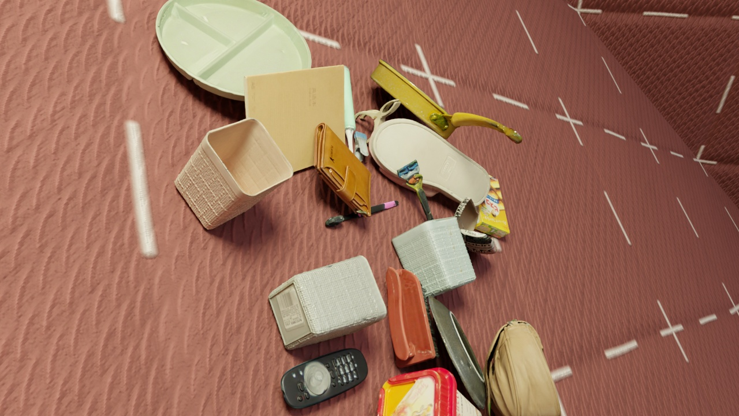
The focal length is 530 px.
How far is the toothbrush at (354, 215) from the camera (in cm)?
86.7
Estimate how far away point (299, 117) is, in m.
0.788
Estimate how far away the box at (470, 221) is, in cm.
95.6
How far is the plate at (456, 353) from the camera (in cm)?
79.0
